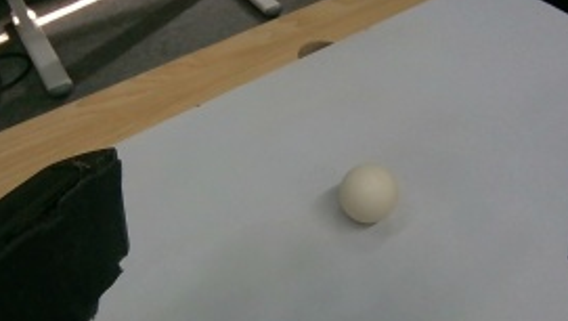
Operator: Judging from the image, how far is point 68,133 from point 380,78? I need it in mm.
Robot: 287 mm
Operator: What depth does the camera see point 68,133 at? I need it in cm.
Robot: 41.2 cm
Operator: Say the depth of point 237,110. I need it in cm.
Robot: 39.8 cm
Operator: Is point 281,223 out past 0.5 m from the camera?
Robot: no
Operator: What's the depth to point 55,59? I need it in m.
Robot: 1.451 m
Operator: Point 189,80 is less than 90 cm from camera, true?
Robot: yes
